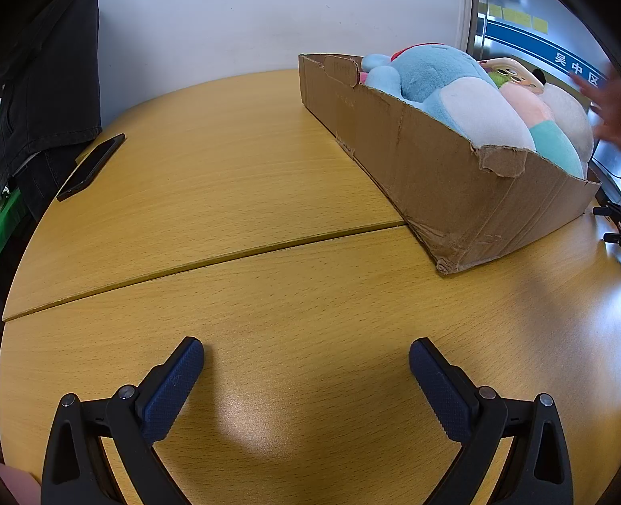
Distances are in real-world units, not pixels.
What's the length of the vector from the spot at pixel 301,141 to the spot at pixel 195,258?
170mm
how far the spot at pixel 155,111 from the spot at pixel 479,280
658mm
Tell me the distance between the camera and the spot at pixel 311,267.
142mm
which of the spot at pixel 155,111 and the spot at pixel 301,141 does the camera see from farther away
The spot at pixel 155,111
Camera-wise, the spot at pixel 195,258 or the spot at pixel 247,445, which is closer?
The spot at pixel 247,445
